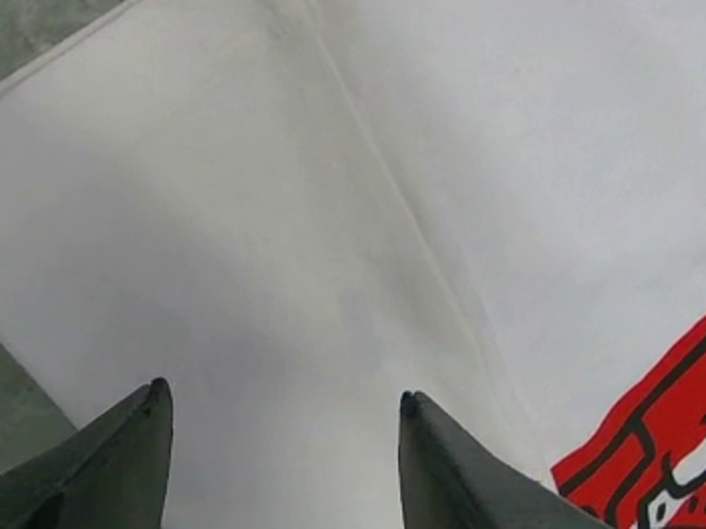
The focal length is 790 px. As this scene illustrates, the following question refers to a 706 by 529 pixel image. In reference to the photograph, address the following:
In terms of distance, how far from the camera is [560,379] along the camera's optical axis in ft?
0.98

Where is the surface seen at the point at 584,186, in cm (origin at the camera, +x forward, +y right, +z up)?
(28.3, 8.1, 2.7)

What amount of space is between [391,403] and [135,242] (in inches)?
4.02

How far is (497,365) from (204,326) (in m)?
0.11

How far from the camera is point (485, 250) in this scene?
10.48 inches

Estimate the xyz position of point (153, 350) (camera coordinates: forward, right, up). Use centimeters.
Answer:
(21.3, -5.5, -2.4)

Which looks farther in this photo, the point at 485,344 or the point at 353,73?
the point at 485,344

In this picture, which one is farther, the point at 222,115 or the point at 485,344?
the point at 485,344

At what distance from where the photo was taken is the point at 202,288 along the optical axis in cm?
21.6

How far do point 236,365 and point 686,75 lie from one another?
198 mm

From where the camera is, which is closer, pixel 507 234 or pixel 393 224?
pixel 393 224

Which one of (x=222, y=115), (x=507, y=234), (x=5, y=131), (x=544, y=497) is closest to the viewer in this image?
(x=544, y=497)

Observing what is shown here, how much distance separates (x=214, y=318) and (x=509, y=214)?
4.25 inches

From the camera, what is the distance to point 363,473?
0.849 ft

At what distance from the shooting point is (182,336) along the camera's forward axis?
0.710 ft

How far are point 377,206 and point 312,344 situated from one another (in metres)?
0.05

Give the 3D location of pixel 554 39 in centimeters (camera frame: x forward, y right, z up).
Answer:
(26.2, 6.5, 7.2)

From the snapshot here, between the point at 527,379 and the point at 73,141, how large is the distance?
0.590 feet

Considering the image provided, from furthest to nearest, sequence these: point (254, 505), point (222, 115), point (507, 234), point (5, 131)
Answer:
1. point (507, 234)
2. point (254, 505)
3. point (222, 115)
4. point (5, 131)

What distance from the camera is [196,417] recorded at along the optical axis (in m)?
0.22

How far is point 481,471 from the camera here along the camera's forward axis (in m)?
0.10

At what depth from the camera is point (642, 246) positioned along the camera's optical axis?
305 millimetres

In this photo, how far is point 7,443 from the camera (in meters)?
0.20
